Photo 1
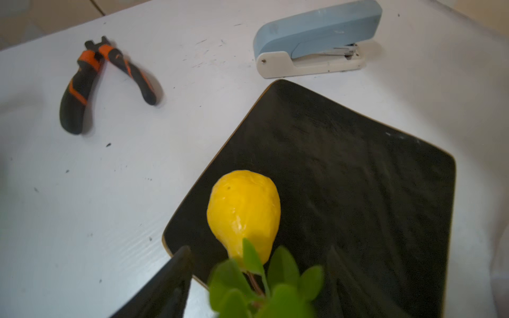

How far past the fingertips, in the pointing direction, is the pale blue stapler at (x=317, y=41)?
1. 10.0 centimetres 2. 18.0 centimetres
2
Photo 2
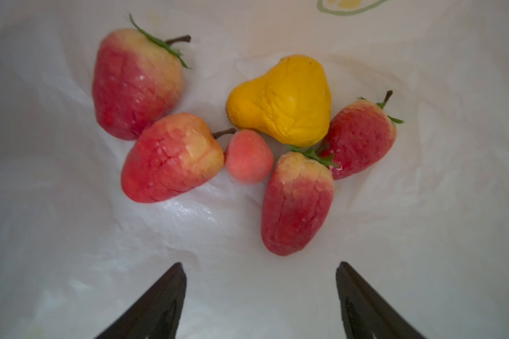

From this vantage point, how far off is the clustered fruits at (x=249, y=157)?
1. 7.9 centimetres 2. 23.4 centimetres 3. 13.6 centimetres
3
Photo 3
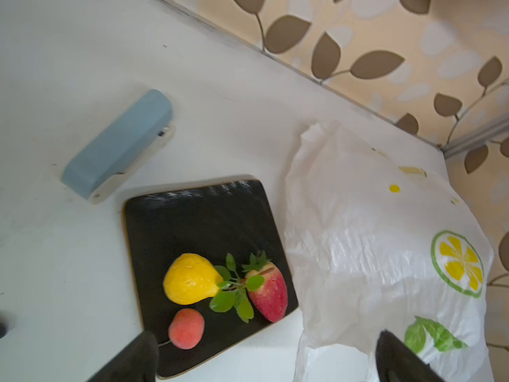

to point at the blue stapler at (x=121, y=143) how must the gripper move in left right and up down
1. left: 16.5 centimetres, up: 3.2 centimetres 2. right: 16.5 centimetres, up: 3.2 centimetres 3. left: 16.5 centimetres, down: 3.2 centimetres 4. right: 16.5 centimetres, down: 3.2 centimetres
1
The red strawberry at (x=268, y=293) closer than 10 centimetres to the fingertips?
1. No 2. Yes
1
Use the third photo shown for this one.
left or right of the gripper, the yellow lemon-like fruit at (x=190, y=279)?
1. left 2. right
1
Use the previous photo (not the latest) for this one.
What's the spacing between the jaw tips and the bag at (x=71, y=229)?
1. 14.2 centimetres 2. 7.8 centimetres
1
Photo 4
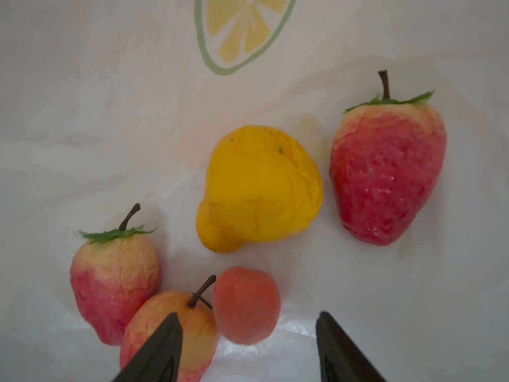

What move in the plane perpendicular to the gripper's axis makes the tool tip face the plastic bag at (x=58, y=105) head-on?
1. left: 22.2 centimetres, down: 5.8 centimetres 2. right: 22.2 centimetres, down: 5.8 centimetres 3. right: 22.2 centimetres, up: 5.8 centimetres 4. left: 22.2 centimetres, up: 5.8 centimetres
4
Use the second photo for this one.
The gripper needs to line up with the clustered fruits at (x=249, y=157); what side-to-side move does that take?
Left: 0.6 centimetres.
